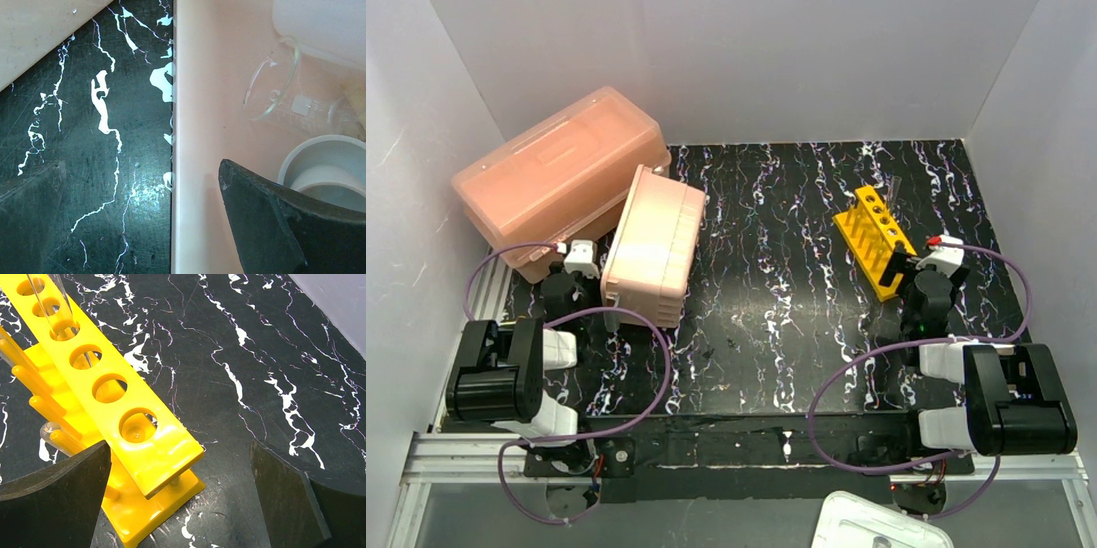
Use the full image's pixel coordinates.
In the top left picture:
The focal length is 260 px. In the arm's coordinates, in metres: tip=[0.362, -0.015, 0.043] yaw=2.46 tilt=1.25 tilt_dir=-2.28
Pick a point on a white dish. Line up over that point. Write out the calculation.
White dish: at (336, 170)
Going straight down, the gripper lands at: (138, 174)
Error right in the image ≈ 0.119 m
Error up in the image ≈ -0.002 m
Image right, in the arm's axes = (cos(yaw), sin(yaw)) = (cos(2.46), sin(2.46)) = (-0.777, 0.630)
Image up, in the arm's axes = (-sin(yaw), cos(yaw)) = (-0.630, -0.777)
Move = error right * image right + error up * image up = 0.119 * (-0.777, 0.630) + (-0.002) * (-0.630, -0.777) = (-0.091, 0.077) m
New position = tip + move = (0.362, -0.015) + (-0.091, 0.077) = (0.271, 0.062) m
Distance to move = sqrt((-0.091)^2 + 0.077^2) = 0.119 m
Lined up already (within 0.02 m)? 0.119 >= 0.02, so no
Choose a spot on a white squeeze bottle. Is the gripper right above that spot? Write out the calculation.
White squeeze bottle: at (340, 18)
Going straight down, the gripper lands at: (138, 174)
Error right in the image ≈ 0.159 m
Error up in the image ≈ 0.124 m
Image right, in the arm's axes = (cos(yaw), sin(yaw)) = (cos(2.46), sin(2.46)) = (-0.777, 0.630)
Image up, in the arm's axes = (-sin(yaw), cos(yaw)) = (-0.630, -0.777)
Move = error right * image right + error up * image up = 0.159 * (-0.777, 0.630) + 0.124 * (-0.630, -0.777) = (-0.202, 0.004) m
New position = tip + move = (0.362, -0.015) + (-0.202, 0.004) = (0.160, -0.011) m
Distance to move = sqrt((-0.202)^2 + 0.004^2) = 0.202 m
Lined up (within 0.02 m)? 0.202 >= 0.02, so no
